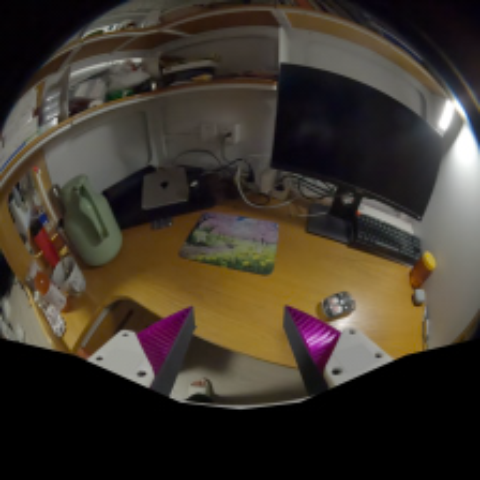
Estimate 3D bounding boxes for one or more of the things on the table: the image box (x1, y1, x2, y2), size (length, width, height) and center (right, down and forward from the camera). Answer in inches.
1. computer mouse: [319, 291, 356, 319], [3.5, 2.4, 1.3], [9.4, 6.3, 15.4] in

